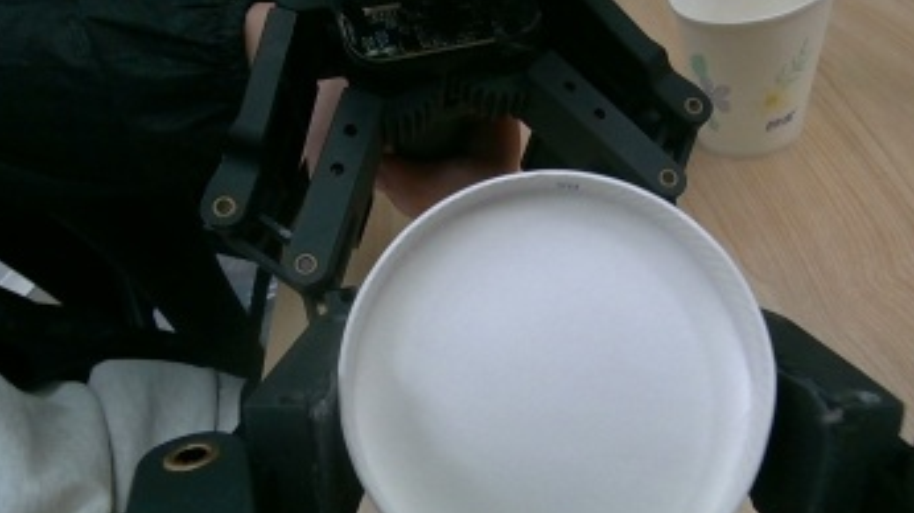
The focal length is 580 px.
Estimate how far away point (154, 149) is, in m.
0.264
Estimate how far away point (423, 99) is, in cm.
14.5
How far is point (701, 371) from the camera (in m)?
0.078
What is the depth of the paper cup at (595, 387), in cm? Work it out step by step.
True size ≈ 5.7 cm
Edges: (342, 387), (772, 387)
Size in pixels = 772 − 342 = 430 px
Distance = focal length × true size ÷ size in pixels = 580 × 5.7 ÷ 430 = 7.7 cm
